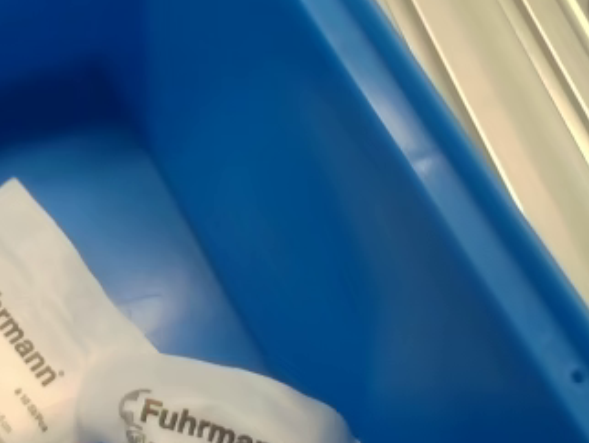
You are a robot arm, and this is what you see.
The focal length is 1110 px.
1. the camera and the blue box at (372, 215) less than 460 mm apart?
Yes
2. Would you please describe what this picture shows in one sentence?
The picture shows part of the inside of a blue plastic container with white packages printed with dark text at the lower left, and a pale, ridged surface outside the container at the upper right.
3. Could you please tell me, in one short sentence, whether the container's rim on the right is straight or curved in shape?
The rim on the right is straight.
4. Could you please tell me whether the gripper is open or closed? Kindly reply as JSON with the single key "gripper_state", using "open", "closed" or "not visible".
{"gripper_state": "not visible"}
